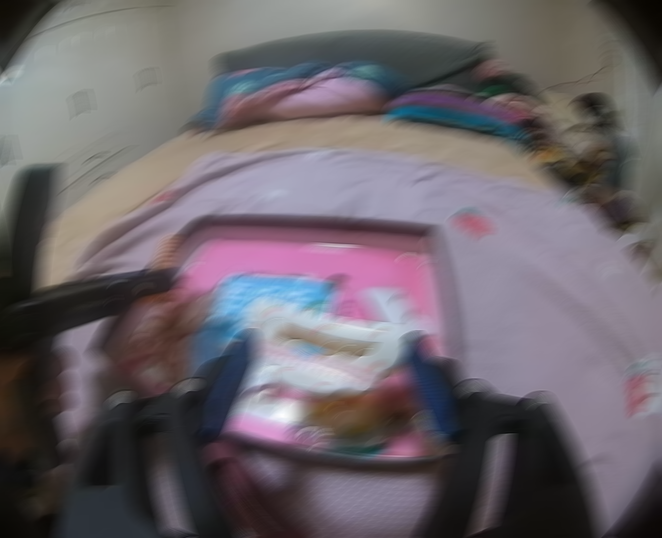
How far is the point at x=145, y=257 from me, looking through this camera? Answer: about 11.9 inches
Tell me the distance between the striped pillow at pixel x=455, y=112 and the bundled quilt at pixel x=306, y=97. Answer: about 26.1 inches
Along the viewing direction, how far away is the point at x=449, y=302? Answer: about 7.4 inches
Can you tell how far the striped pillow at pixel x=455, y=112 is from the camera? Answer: about 31.0 inches
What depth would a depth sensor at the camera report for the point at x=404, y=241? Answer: about 10.9 inches
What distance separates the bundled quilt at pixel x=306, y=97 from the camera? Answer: about 38.3 inches
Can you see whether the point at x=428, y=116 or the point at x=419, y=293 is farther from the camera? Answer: the point at x=428, y=116
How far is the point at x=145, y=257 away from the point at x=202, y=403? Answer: about 13.2 inches
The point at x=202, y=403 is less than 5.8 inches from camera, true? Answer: yes
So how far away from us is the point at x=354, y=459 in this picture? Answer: about 4.2 inches
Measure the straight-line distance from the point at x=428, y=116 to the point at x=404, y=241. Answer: about 34.7 inches
